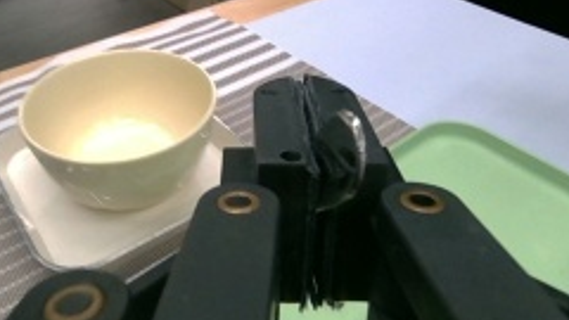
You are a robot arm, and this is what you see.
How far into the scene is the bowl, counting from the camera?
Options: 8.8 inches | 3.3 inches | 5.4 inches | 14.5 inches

14.5 inches

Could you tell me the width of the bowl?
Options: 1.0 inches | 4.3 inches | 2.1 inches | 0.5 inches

4.3 inches

